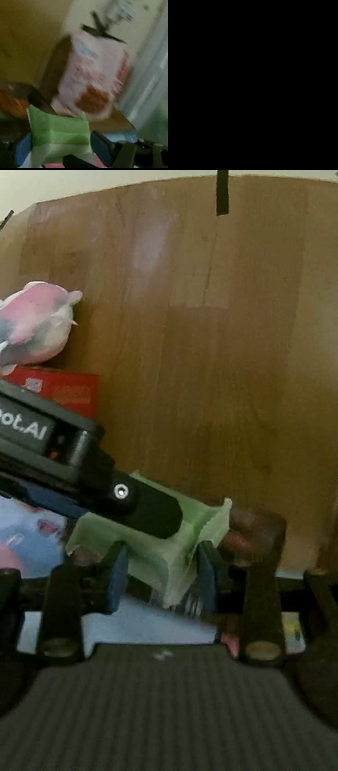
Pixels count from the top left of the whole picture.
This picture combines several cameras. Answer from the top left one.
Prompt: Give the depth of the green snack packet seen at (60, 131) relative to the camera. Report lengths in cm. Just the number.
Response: 14.3

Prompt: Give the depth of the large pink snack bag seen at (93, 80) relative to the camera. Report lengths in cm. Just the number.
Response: 44.5

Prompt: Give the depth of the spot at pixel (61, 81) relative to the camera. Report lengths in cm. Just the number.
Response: 43.8

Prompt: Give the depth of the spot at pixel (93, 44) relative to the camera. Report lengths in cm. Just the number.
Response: 43.9

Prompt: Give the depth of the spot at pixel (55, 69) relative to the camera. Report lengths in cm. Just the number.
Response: 45.3

